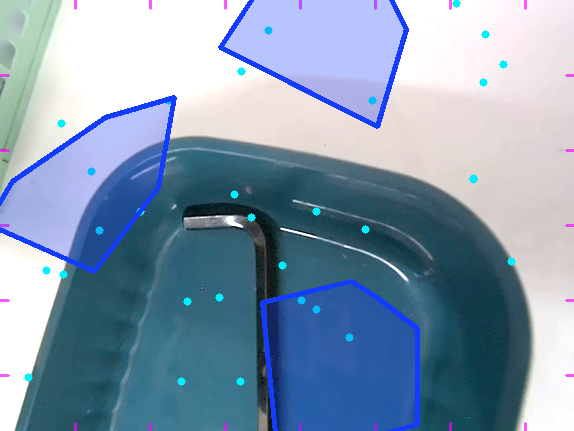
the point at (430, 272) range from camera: 20.6 cm
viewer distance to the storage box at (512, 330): 14.7 cm
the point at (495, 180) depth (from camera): 22.1 cm
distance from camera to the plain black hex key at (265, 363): 20.1 cm
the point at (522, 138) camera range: 22.5 cm
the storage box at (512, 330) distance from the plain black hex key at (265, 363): 10.0 cm
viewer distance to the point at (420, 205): 16.4 cm
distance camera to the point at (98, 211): 16.8 cm
